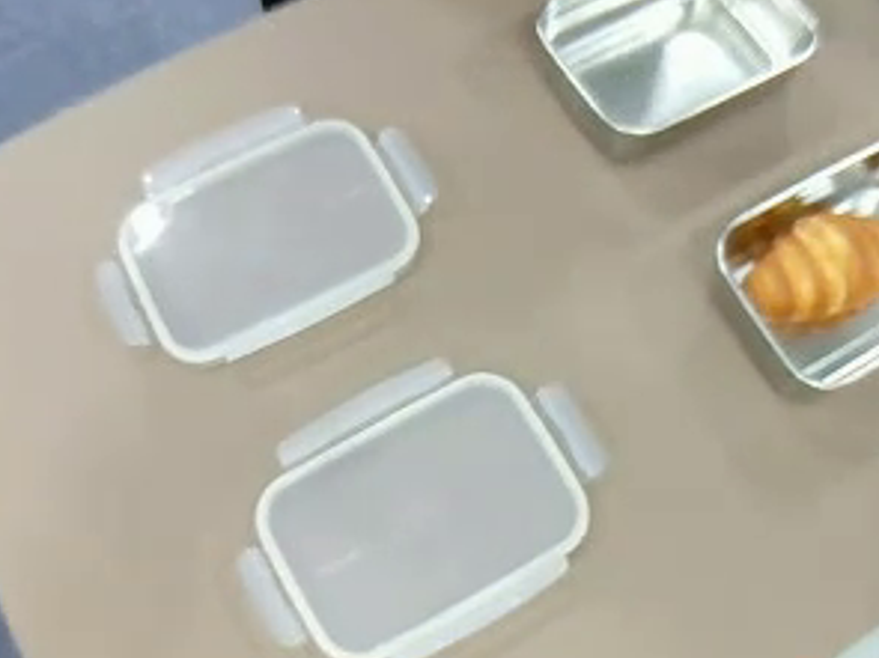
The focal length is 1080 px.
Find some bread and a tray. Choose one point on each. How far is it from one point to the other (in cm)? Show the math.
Bread: at (826, 266), depth ≈ 67.3 cm
Tray: at (686, 28), depth ≈ 78.1 cm
Difference in the image plane ≈ 20.9 cm
Depth difference = 78.1 - 67.3 = 10.8 cm
Distance = √(difference in the image plane² + depth difference²) = √(20.9² + 10.8²) = 23.5 cm
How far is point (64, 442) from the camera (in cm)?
66.2
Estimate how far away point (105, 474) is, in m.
0.658
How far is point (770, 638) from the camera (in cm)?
64.8
